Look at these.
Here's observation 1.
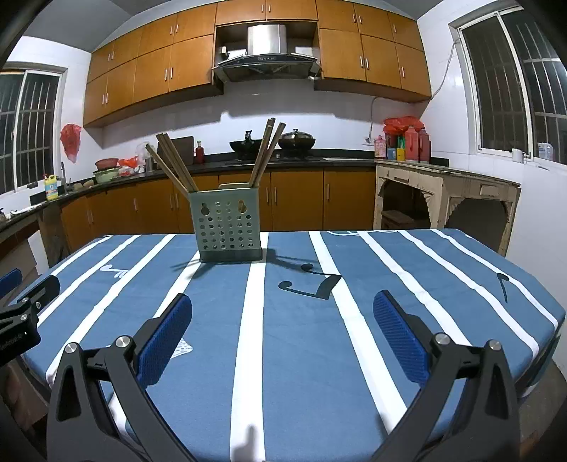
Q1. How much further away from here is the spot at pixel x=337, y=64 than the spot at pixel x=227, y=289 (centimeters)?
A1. 105

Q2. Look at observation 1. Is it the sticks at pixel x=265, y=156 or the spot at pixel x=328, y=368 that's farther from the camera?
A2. sticks at pixel x=265, y=156

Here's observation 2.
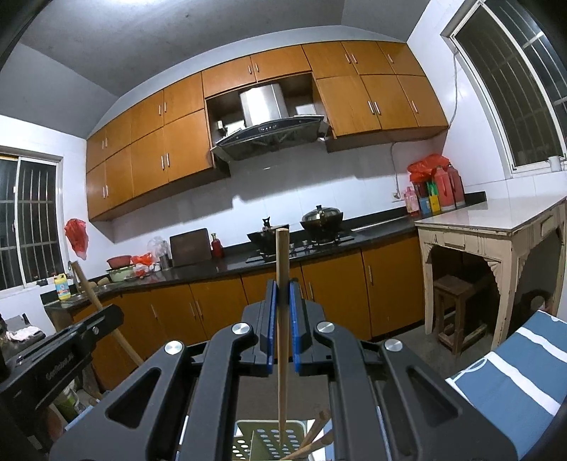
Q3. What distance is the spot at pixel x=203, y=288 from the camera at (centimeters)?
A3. 133

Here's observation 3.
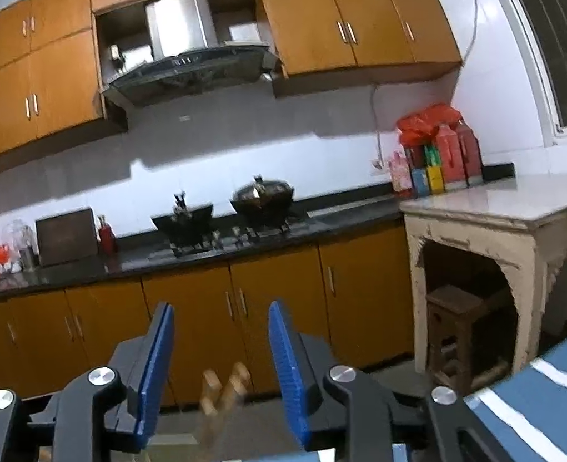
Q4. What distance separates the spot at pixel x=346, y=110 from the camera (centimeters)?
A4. 194

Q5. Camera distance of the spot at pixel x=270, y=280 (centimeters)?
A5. 140

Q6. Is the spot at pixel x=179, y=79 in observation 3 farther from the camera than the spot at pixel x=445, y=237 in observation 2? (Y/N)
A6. Y.

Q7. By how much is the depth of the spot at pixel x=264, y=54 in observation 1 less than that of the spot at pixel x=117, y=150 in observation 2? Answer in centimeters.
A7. 30

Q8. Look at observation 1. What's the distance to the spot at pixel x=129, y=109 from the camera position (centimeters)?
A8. 153

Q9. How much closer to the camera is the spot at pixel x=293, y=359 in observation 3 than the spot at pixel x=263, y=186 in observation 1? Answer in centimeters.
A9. 143

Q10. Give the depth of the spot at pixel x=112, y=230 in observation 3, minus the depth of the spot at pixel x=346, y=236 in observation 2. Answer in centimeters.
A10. 35

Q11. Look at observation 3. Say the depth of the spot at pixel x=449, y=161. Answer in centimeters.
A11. 167

